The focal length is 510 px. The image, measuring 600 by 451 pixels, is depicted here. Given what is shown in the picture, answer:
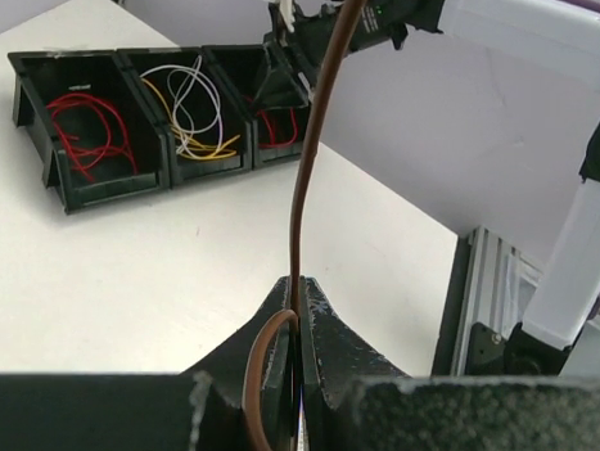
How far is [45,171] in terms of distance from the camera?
53.0cm

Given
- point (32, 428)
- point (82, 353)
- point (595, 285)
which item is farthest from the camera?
point (595, 285)

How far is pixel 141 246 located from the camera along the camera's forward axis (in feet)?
1.835

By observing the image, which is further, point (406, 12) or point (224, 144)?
point (224, 144)

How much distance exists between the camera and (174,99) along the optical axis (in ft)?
2.196

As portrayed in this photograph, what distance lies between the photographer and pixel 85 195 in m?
0.520

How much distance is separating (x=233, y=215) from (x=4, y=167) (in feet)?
0.851

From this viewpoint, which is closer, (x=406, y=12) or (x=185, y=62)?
(x=406, y=12)

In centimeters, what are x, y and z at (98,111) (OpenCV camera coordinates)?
(-24.3, -13.8, 60.6)

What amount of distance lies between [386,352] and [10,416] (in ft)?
2.056

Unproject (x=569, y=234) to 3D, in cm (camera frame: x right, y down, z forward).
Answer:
(26.5, 0.9, 49.2)

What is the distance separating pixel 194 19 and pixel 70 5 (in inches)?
7.20

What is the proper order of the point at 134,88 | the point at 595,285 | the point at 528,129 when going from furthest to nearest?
1. the point at 528,129
2. the point at 134,88
3. the point at 595,285

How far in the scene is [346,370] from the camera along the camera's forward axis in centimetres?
7.9

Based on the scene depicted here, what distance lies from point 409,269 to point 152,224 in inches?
14.50

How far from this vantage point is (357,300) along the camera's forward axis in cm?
65.5

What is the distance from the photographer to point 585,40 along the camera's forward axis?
16.89 inches

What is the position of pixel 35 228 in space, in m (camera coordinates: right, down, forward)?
(-0.272, 0.003, 0.515)

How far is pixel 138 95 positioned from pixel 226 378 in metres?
0.558

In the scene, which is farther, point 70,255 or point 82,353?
point 70,255

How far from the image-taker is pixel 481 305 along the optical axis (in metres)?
0.755

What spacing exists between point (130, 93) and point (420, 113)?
0.429 metres

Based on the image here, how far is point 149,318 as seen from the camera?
51.7 cm
